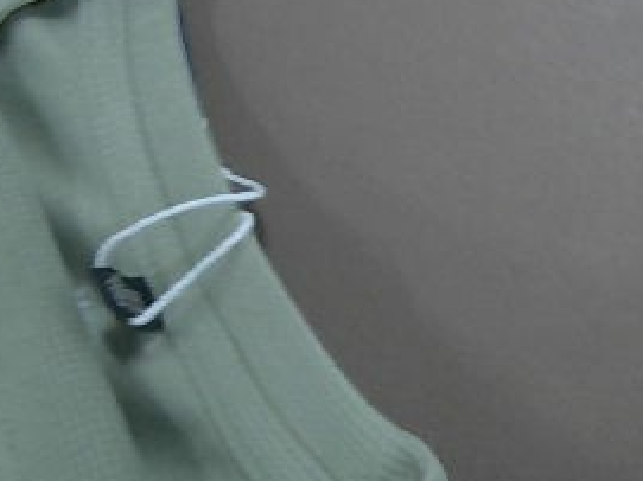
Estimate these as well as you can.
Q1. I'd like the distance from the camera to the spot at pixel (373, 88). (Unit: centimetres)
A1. 26.2 cm.

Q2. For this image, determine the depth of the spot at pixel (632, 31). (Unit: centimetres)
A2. 25.1 cm.

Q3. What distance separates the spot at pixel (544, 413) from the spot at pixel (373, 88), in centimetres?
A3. 8.8 cm.

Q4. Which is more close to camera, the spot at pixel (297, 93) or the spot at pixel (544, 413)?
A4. The spot at pixel (544, 413).

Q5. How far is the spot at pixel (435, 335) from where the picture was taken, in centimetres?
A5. 23.5 cm.

